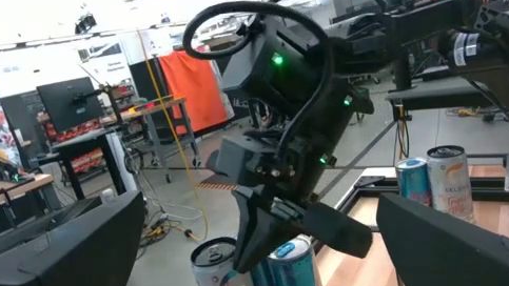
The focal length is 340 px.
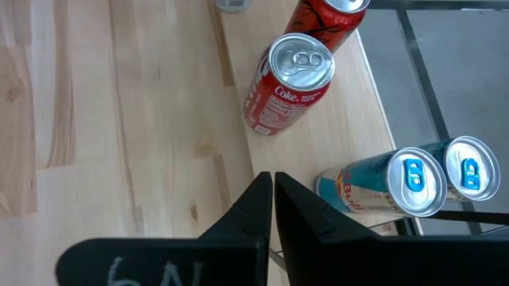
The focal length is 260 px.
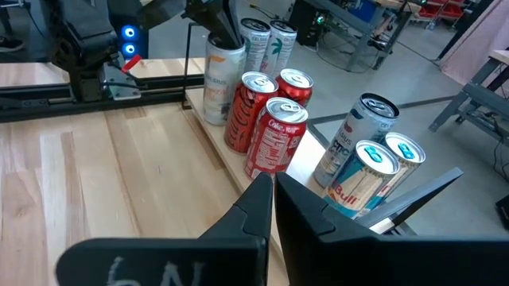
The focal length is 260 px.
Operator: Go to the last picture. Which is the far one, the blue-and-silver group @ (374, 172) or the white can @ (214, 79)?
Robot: the white can
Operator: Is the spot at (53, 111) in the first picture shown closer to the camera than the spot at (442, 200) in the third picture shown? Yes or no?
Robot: no
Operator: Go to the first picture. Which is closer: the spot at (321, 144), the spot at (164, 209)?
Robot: the spot at (321, 144)
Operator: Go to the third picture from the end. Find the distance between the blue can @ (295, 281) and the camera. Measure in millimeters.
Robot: around 358 mm
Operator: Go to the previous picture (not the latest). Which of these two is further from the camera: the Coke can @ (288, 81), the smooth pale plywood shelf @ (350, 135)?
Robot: the smooth pale plywood shelf
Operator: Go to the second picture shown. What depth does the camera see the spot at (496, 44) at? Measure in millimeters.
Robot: around 1724 mm
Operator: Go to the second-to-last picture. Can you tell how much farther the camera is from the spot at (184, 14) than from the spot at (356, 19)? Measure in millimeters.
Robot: around 146 mm
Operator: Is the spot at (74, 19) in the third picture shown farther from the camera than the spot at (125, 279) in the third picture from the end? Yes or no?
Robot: yes
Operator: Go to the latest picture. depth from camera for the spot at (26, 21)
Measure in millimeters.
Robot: around 2060 mm
